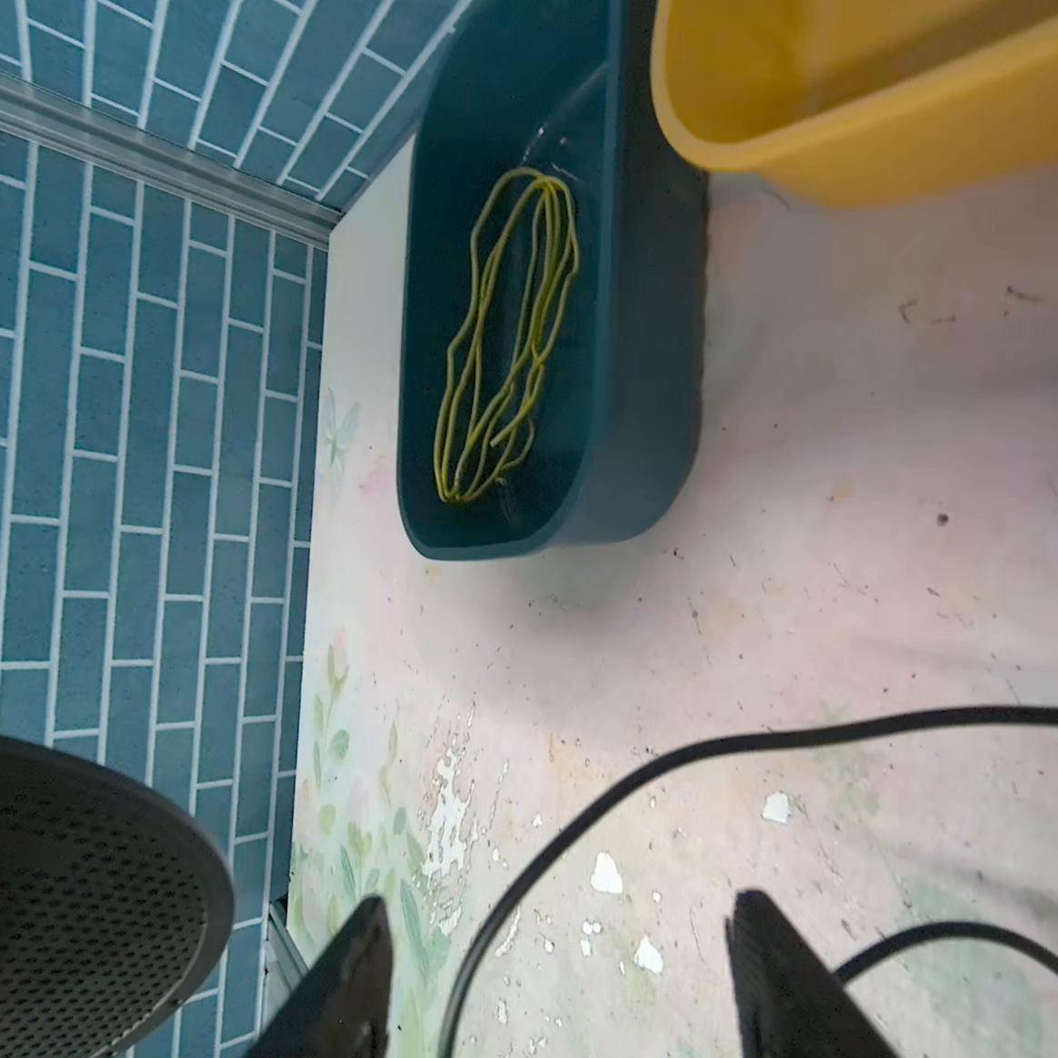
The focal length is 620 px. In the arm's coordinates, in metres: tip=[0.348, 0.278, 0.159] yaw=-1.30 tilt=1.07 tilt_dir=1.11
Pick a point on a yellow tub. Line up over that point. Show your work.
Yellow tub: pixel (870, 100)
Going straight down, the gripper lands at: (941, 807)
Gap right in the image ≈ 0.027 m, ignoring height (the point only appears left of the landing spot because of the viewpoint)
Gap up in the image ≈ 0.157 m
Image right, in the arm's axes = (cos(yaw), sin(yaw)) = (cos(-1.30), sin(-1.30)) = (0.267, -0.964)
Image up, in the arm's axes = (-sin(yaw), cos(yaw)) = (0.964, 0.267)
Move = gap right × image right + gap up × image up = 0.027 × (0.267, -0.964) + 0.157 × (0.964, 0.267) = (0.159, 0.016) m
Target = tip + move = (0.348, 0.278) + (0.159, 0.016) = (0.507, 0.294) m
Length of the move = √(0.159² + 0.016²) = 0.160 m
Lined up before moving (within 0.02 m)? 0.160 ≥ 0.02, so no
